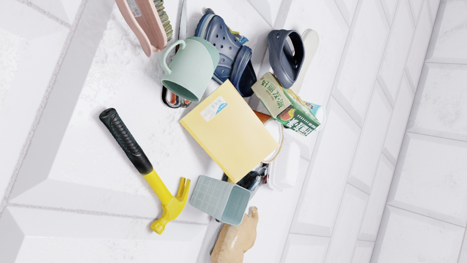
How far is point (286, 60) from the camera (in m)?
0.82
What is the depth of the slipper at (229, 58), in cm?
77.4
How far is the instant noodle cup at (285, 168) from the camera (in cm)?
105.6
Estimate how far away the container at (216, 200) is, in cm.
81.1
